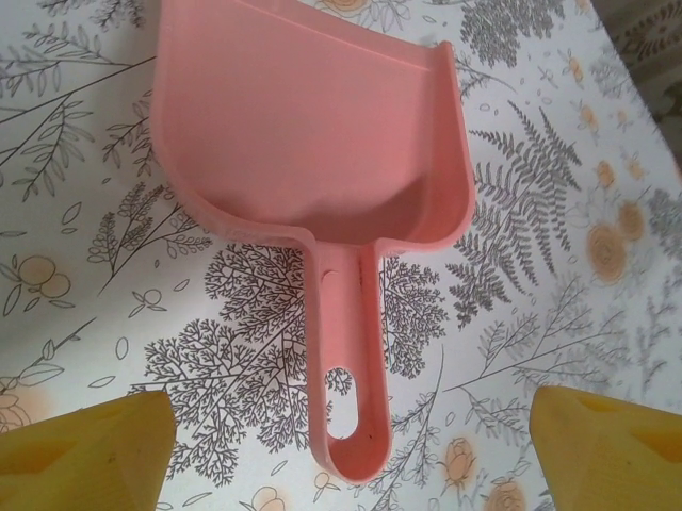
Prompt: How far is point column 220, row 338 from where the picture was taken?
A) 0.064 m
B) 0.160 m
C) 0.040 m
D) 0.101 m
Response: B) 0.160 m

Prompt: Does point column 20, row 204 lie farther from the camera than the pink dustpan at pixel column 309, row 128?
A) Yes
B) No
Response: B) No

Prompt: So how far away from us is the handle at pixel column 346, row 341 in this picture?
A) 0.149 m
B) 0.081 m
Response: A) 0.149 m

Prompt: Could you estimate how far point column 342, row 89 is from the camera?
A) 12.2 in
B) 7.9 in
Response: B) 7.9 in

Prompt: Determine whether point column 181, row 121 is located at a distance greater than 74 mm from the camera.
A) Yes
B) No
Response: A) Yes

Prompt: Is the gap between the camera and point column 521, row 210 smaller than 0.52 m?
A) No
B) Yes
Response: B) Yes

